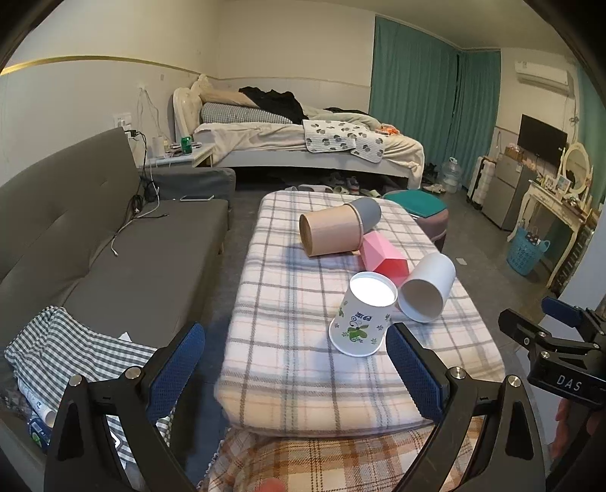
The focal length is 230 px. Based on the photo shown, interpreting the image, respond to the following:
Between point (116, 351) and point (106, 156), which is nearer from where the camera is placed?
point (116, 351)

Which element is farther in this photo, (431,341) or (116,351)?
(116,351)

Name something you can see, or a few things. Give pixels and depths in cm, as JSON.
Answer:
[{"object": "grey sofa", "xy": [95, 246], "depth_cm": 65.7}, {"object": "unmade bed", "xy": [303, 144], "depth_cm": 167.2}]

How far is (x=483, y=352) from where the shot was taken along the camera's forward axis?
23.6cm

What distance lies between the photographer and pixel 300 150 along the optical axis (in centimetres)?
168.7

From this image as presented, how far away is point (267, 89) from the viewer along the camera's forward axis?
8.198 ft

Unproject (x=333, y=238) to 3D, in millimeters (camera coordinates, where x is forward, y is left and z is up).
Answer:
(367, -62, 32)

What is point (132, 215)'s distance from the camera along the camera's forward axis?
893 mm

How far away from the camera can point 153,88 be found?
103.6 centimetres

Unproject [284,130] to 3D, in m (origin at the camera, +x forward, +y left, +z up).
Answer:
(1.617, 0.081, 0.997)

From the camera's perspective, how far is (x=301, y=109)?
1.807 meters

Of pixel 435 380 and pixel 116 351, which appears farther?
pixel 116 351

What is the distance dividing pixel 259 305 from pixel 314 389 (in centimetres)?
13.6

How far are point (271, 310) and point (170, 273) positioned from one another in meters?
0.488

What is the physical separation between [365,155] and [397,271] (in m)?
1.675

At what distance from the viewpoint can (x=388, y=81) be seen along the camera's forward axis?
8.019 ft

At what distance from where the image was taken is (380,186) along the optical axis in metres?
2.137

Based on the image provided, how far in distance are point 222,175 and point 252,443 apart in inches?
42.83
